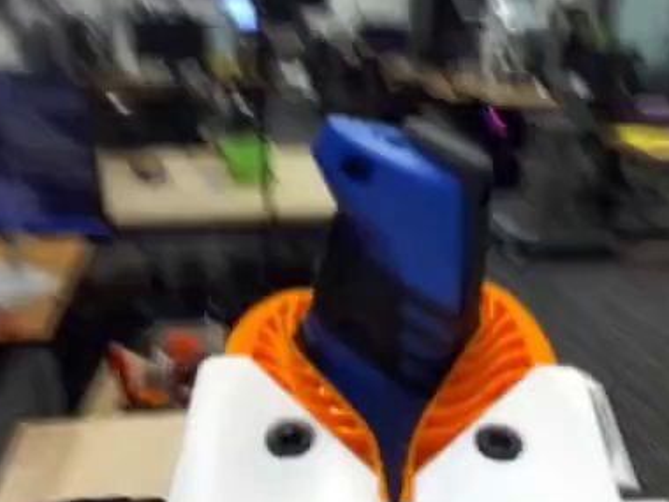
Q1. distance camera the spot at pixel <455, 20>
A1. approximately 5285 mm

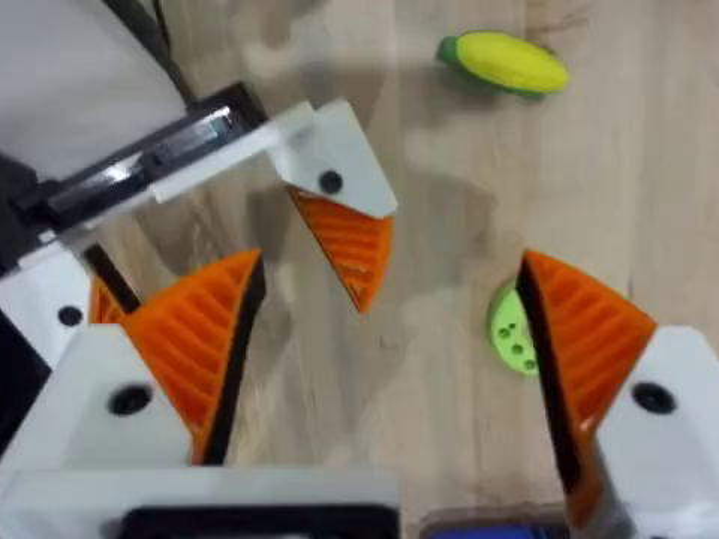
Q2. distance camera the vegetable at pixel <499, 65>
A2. approximately 359 mm

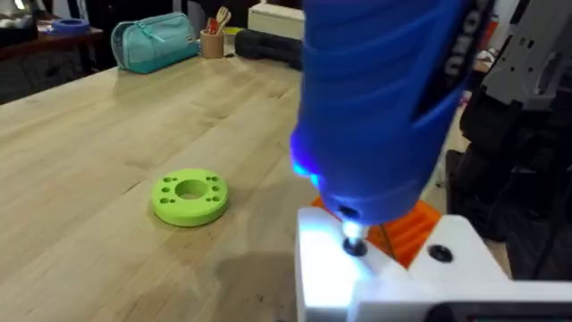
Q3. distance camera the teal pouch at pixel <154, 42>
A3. approximately 719 mm

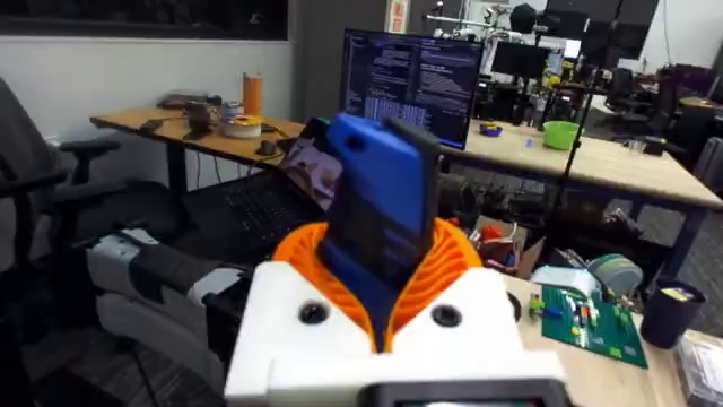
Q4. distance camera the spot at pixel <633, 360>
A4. approximately 648 mm

